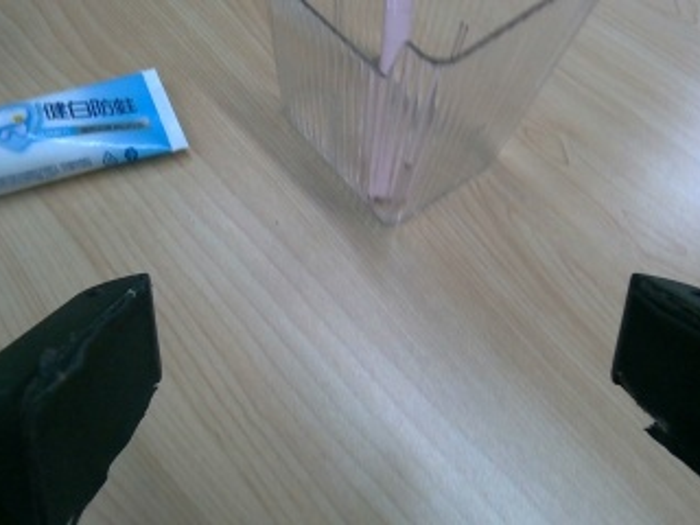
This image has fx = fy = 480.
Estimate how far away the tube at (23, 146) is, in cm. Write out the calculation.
True size ≈ 4.1 cm
Endpoints: (13, 104), (34, 186)
Size in the image = √((34 - 13)² + (186 - 104)²) = 85 px
Depth = focal length × true size / size in the image = 480 × 4.1 / 85 = 23.2 cm
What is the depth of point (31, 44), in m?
0.286
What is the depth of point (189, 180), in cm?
24.6
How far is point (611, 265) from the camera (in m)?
0.235
